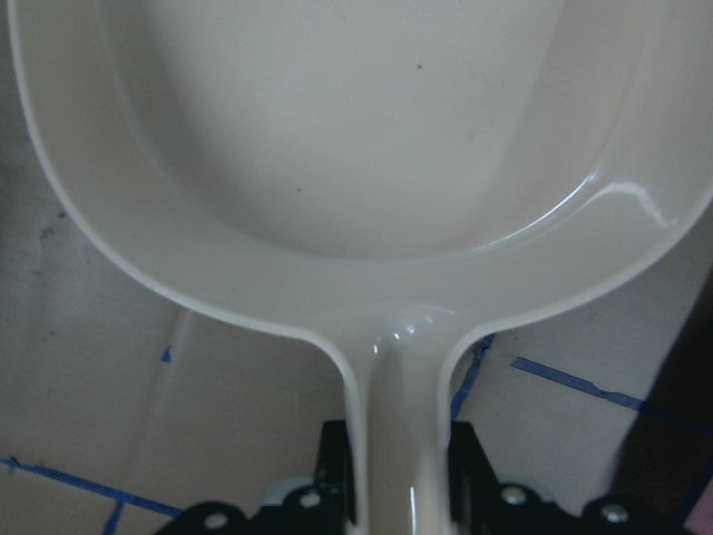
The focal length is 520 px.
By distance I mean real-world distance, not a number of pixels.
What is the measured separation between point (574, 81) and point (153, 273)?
0.169 m

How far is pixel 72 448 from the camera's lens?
1.450ft

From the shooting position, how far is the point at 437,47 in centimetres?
20.7

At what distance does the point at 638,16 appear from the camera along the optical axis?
19.0 centimetres

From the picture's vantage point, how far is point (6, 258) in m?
0.401

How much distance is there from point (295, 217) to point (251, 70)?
0.198 feet

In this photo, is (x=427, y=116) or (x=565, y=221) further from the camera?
(x=427, y=116)

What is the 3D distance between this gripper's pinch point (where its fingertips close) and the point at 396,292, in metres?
0.055

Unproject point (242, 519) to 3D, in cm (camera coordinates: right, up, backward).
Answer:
(-2.4, -5.1, -10.5)

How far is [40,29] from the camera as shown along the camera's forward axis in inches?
6.87

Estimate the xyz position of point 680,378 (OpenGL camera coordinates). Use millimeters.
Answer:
(271, -94, -436)

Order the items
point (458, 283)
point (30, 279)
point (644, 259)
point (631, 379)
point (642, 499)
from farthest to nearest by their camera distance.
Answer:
1. point (642, 499)
2. point (631, 379)
3. point (30, 279)
4. point (458, 283)
5. point (644, 259)

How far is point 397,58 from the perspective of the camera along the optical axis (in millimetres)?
210

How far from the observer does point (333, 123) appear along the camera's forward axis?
216mm

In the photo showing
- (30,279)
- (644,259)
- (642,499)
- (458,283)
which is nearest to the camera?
(644,259)

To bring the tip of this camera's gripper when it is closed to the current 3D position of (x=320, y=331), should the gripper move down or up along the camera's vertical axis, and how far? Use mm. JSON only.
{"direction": "up", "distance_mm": 38}

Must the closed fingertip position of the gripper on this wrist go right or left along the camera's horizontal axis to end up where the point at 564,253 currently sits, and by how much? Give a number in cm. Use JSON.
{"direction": "right", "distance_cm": 6.0}

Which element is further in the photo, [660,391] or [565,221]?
[660,391]

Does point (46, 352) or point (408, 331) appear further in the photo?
point (46, 352)

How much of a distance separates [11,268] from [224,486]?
0.250m

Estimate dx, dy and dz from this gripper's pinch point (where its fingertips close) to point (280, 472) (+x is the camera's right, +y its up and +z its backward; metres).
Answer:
(-0.080, -0.120, -0.291)

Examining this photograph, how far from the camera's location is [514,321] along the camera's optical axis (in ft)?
0.528

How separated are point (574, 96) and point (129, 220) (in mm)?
172

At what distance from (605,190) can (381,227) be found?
0.285 ft

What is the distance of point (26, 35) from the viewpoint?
6.69 inches

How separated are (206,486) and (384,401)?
36.7 centimetres

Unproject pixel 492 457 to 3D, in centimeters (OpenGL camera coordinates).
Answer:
(11.7, -16.5, -45.1)
